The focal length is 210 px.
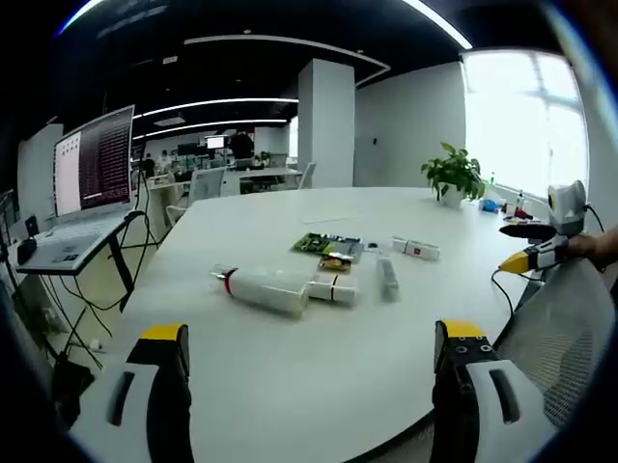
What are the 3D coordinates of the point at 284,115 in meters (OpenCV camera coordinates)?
(-0.875, -3.544, 5.491)

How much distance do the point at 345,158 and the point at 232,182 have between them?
1.835m

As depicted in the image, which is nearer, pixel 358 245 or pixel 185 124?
pixel 358 245

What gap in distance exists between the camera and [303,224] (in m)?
0.635

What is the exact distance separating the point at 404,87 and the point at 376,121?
0.919 metres

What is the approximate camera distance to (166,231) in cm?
232.6

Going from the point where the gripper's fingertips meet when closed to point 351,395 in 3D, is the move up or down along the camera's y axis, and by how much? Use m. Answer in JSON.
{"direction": "down", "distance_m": 0.118}

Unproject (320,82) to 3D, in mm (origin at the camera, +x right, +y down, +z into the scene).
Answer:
(111, -2318, 2569)

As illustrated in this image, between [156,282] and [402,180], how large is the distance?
3.382m

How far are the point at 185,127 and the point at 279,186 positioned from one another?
4.180m

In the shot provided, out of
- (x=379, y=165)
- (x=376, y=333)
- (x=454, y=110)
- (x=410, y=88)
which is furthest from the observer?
(x=379, y=165)

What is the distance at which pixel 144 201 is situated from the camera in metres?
1.802

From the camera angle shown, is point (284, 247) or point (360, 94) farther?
point (360, 94)

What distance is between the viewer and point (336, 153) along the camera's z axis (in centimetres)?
305.5

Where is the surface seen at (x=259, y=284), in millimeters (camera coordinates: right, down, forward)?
(-78, 77, 284)

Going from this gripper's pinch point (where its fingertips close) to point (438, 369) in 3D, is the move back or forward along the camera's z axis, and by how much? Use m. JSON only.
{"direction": "back", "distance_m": 0.057}

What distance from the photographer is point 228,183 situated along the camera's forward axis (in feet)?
7.182

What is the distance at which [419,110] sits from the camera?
2400 mm

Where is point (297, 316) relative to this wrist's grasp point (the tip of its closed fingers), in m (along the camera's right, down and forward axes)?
(-0.019, 0.072, 0.147)

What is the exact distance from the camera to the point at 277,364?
0.639ft

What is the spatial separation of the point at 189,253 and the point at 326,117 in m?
3.017

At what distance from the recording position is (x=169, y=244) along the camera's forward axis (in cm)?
47.7

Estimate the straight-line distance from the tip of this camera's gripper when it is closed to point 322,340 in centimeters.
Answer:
13.9

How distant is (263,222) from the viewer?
0.656m

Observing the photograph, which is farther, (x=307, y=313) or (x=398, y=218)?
(x=398, y=218)

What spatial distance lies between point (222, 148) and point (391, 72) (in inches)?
166.60

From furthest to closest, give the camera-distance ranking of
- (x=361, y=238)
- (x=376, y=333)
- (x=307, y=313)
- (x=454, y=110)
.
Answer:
1. (x=454, y=110)
2. (x=361, y=238)
3. (x=307, y=313)
4. (x=376, y=333)
